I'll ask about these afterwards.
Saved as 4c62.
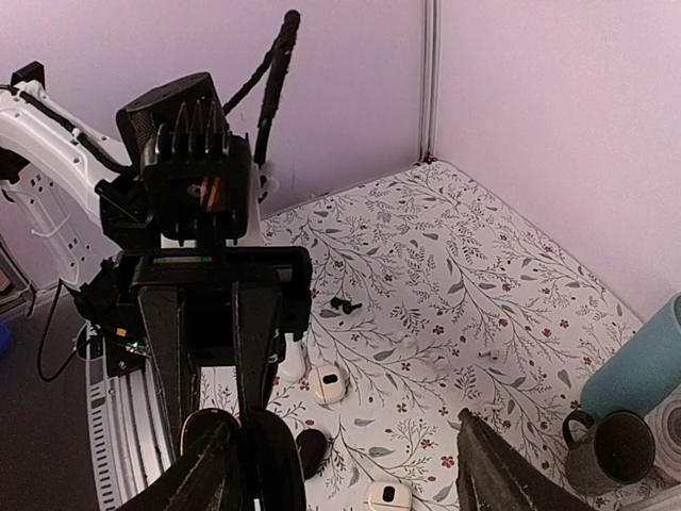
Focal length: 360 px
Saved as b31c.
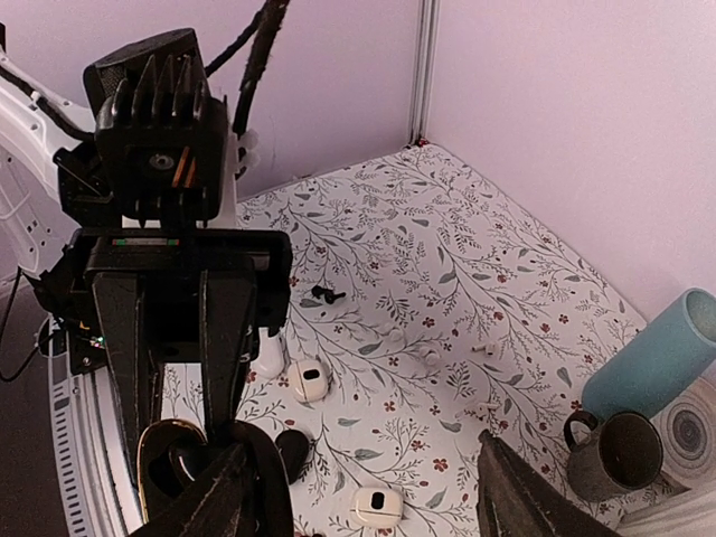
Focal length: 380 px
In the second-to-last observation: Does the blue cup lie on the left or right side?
right

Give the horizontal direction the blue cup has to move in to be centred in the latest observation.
left

